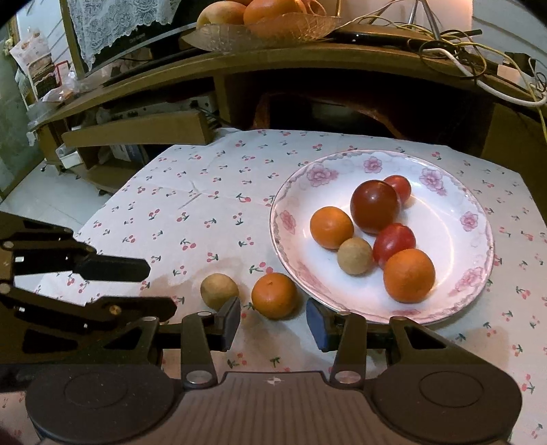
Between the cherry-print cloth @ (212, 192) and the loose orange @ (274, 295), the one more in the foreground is the loose orange.
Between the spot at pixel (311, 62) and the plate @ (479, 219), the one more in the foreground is the plate @ (479, 219).
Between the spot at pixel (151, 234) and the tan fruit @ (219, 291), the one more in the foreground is the tan fruit @ (219, 291).
